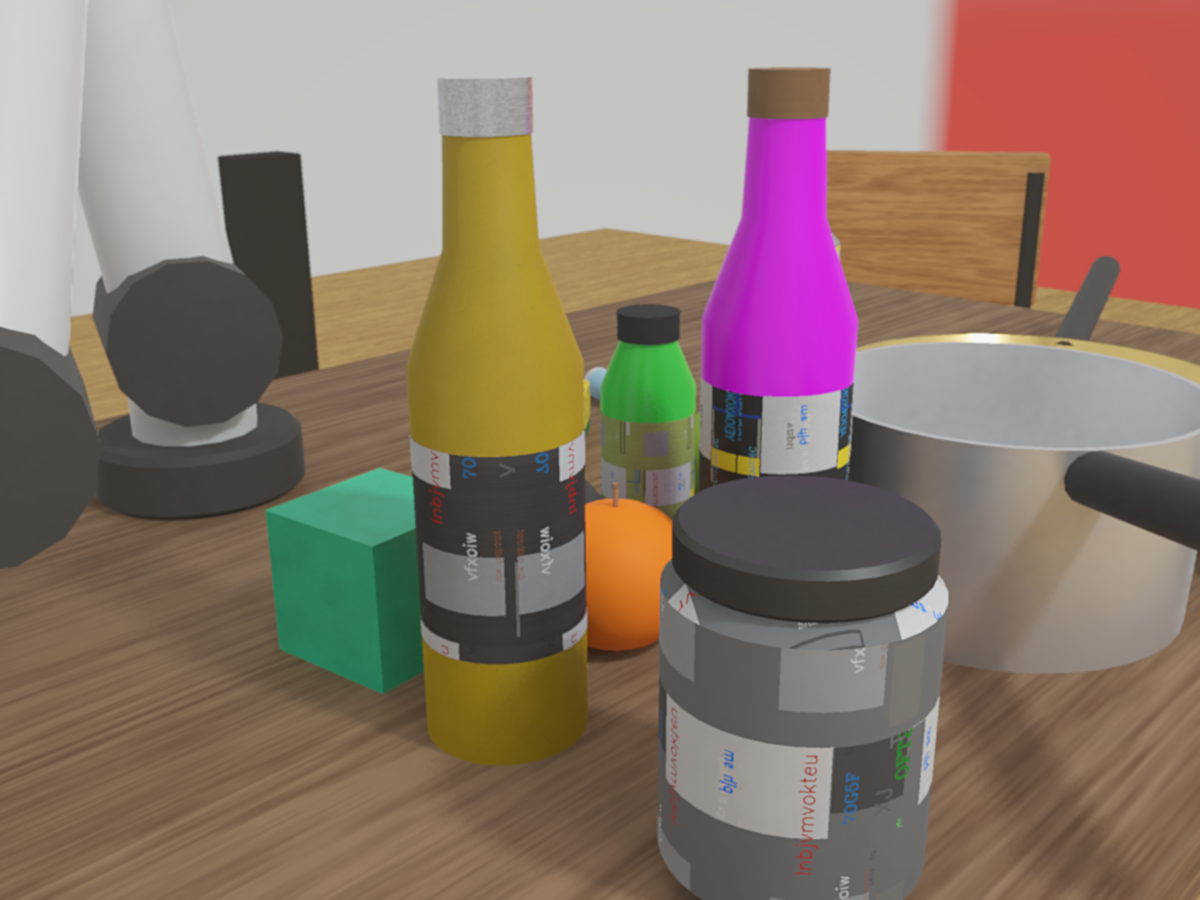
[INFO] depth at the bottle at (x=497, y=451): 0.395 m
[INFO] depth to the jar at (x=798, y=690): 0.321 m
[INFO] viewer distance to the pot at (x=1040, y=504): 0.467 m
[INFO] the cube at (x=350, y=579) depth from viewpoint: 0.473 m
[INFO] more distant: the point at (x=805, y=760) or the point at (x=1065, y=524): The point at (x=1065, y=524)
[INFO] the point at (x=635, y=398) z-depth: 0.571 m
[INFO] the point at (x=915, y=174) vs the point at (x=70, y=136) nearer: The point at (x=70, y=136)
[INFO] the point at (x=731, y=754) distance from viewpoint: 0.334 m
